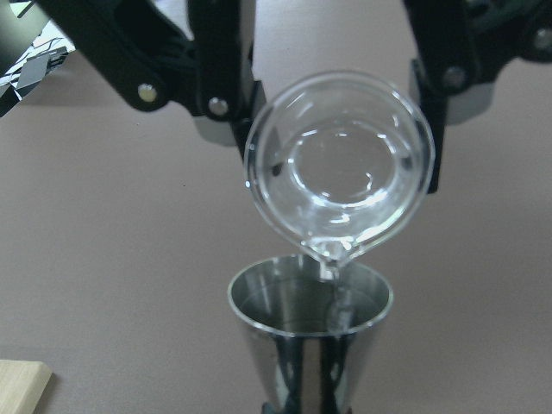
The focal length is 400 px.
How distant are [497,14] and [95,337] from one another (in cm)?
34.2

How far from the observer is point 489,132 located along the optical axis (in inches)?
19.24

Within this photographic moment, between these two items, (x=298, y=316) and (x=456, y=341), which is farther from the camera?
(x=456, y=341)

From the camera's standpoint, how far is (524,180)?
0.422m

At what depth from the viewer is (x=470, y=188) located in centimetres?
42.0

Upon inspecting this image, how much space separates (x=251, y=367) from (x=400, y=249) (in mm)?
170

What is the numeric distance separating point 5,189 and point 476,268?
52.7 cm

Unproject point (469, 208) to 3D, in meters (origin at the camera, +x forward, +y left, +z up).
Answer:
(0.399, -0.192, 0.001)

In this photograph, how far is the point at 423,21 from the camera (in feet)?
0.314

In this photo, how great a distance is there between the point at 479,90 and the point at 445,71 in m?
0.013

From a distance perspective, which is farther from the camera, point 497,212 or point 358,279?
point 497,212

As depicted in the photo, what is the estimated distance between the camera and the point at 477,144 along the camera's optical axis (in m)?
0.473

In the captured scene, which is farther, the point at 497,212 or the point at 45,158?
the point at 45,158

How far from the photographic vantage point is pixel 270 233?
0.397 metres

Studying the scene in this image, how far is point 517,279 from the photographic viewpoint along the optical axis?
0.334 meters

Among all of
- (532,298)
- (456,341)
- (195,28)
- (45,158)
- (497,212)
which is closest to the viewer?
(195,28)

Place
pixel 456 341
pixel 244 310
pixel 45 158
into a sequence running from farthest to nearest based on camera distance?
pixel 45 158 > pixel 456 341 > pixel 244 310

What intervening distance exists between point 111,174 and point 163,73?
1.372 ft

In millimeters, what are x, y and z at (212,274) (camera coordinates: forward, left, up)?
(365, 58, -59)

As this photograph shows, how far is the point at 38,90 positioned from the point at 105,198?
36.9 cm

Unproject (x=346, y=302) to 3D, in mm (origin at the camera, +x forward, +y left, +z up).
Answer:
(142, -25, -33)

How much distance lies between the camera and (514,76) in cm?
58.8

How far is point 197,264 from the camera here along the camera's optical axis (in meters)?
0.375
